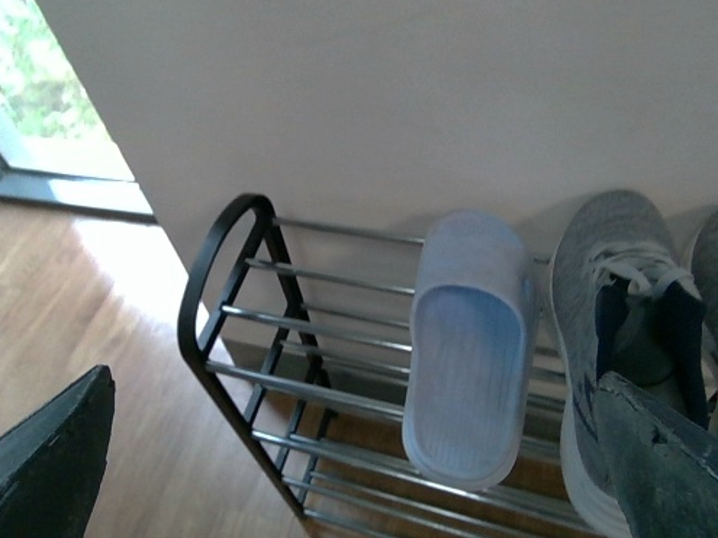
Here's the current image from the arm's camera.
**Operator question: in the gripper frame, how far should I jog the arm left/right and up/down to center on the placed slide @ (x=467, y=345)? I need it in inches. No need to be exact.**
5 inches right, then 8 inches down

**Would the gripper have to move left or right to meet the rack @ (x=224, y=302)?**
left

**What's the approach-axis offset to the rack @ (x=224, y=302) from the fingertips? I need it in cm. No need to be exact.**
37 centimetres

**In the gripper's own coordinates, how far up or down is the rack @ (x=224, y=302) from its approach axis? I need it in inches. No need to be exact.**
9 inches down

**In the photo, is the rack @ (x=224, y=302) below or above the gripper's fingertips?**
above

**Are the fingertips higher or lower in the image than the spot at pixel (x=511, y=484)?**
higher

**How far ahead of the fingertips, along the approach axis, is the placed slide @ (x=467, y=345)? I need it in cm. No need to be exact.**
28 centimetres

